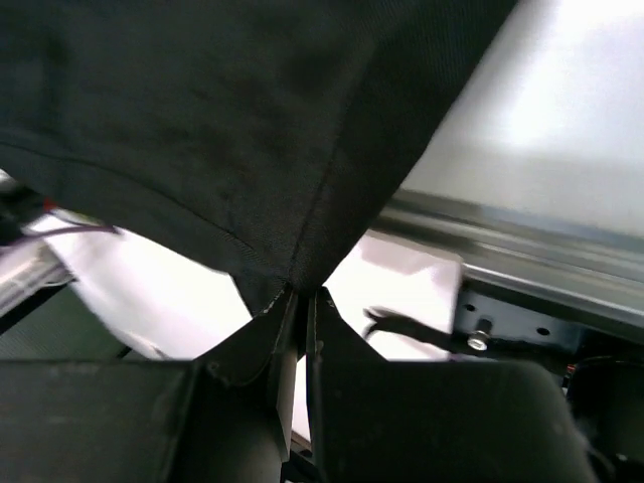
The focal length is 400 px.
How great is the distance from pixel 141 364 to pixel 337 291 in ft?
0.94

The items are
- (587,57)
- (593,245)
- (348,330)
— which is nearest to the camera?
(348,330)

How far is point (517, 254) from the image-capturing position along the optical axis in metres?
0.21

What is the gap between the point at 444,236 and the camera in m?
0.23

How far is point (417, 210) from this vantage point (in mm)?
227

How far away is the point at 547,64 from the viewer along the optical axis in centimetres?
14.7

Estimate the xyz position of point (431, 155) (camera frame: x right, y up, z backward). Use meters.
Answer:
(0.055, 0.047, -0.199)

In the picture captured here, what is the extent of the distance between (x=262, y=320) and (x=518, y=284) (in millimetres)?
180

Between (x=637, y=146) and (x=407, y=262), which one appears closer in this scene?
(x=637, y=146)

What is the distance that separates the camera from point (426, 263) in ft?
0.80

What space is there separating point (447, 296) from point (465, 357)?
0.05m

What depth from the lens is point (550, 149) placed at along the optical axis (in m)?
0.17

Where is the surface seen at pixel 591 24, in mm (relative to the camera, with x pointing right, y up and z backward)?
(92, 76, -133)

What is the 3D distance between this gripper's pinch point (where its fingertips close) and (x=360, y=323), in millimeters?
193

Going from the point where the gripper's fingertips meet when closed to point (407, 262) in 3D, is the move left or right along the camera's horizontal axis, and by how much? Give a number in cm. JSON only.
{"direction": "right", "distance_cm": 6.0}

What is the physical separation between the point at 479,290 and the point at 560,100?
12.3 cm

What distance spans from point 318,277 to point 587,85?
0.403 ft

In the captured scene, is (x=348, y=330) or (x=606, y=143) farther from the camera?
(x=606, y=143)

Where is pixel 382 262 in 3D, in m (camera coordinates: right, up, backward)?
(0.041, -0.010, -0.265)

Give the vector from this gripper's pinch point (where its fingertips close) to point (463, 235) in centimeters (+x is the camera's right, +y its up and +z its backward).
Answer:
(8.6, 2.3, -7.2)

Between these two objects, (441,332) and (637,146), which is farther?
(441,332)

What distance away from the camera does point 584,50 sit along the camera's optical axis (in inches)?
5.45

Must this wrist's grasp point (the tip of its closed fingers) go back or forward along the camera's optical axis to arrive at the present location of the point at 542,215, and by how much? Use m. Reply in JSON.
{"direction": "forward", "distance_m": 0.038}

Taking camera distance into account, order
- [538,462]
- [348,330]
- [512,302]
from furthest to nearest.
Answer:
1. [512,302]
2. [348,330]
3. [538,462]

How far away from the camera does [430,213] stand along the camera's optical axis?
0.735 feet

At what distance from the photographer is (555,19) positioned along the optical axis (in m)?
0.14

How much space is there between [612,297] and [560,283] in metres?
0.02
